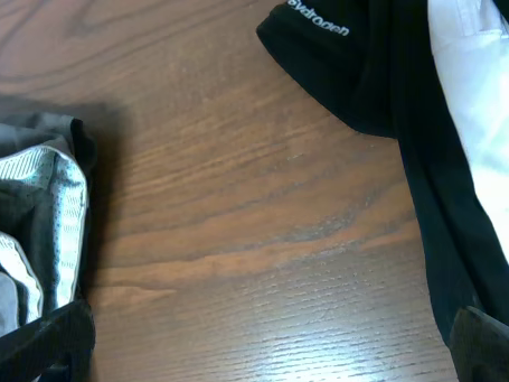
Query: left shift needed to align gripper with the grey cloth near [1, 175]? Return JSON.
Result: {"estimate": true}
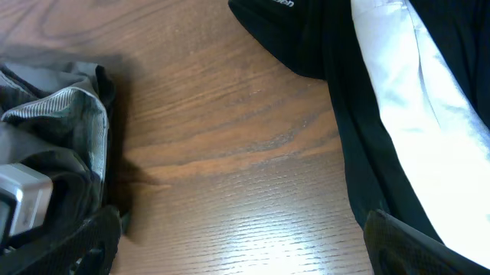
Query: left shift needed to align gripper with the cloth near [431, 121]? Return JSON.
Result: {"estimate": false}
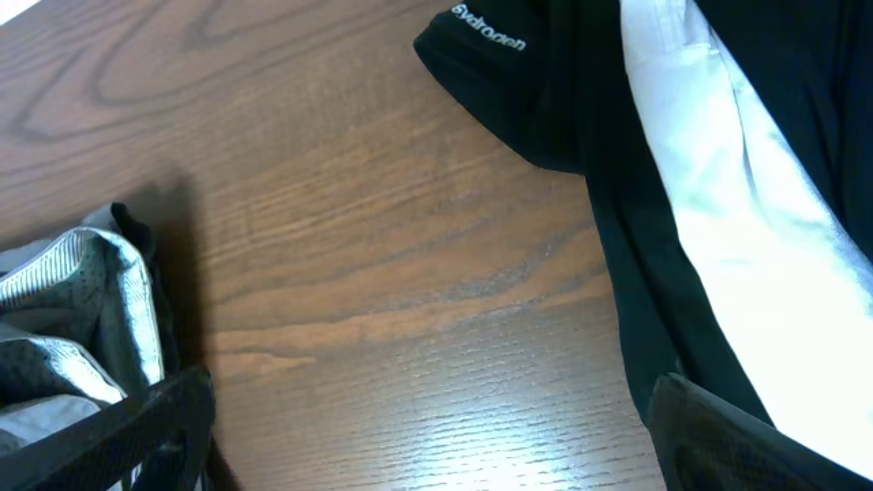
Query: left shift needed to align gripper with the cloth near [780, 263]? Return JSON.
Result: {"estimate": false}
